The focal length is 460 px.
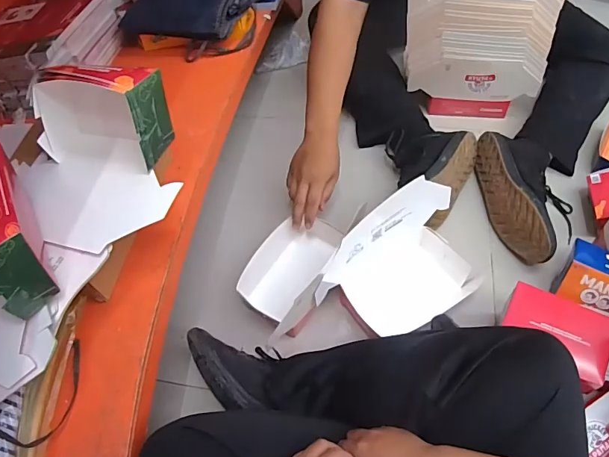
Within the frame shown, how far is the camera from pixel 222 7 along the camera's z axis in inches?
31.58

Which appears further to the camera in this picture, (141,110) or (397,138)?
(397,138)

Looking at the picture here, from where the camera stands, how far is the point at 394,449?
446 mm

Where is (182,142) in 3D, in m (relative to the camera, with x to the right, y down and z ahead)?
(-0.208, -0.140, 0.743)

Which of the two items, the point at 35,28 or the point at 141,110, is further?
the point at 35,28

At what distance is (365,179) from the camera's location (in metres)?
0.893

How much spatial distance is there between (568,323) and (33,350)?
2.252 ft

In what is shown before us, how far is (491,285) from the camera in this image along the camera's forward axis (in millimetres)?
729

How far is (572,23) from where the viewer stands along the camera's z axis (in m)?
0.845

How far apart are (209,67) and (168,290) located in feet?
1.475

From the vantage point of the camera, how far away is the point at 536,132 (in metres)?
0.832

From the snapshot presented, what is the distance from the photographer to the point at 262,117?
1005mm

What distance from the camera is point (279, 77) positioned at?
108.7cm

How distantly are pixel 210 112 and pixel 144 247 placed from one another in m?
0.265

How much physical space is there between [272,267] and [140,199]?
0.293 metres

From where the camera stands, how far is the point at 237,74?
32.00 inches

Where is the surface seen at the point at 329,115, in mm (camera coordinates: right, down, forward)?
(39, -195, 782)

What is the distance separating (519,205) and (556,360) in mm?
365

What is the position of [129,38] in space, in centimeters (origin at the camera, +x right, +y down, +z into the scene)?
(-41.0, -41.1, 91.7)

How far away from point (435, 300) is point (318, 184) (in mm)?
270
